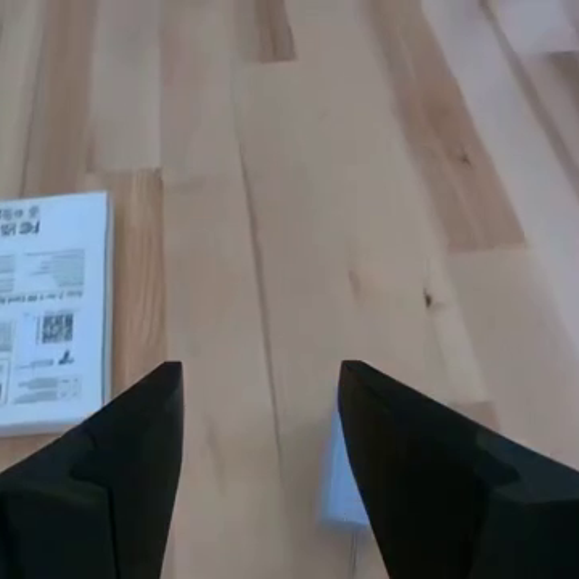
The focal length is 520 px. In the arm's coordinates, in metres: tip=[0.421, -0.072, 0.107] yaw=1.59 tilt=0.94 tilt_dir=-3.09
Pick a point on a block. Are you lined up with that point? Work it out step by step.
Block: at (340, 481)
Spot straight below the gripper: (257, 505)
Error right in the image ≈ 0.029 m
Error up in the image ≈ 0.003 m
Image right, in the arm's axes = (cos(yaw), sin(yaw)) = (cos(1.59), sin(1.59)) = (-0.019, 1.000)
Image up, in the arm's axes = (-sin(yaw), cos(yaw)) = (-1.000, -0.019)
Move = error right · image right + error up · image up = 0.029 · (-0.019, 1.000) + 0.003 · (-1.000, -0.019) = (-0.004, 0.029) m
New position = tip + move = (0.421, -0.072) + (-0.004, 0.029) = (0.417, -0.043) m
Length of the move = √((-0.004)² + 0.029²) = 0.029 m
Lined up (within 0.02 m)? 0.029 ≥ 0.02, so no
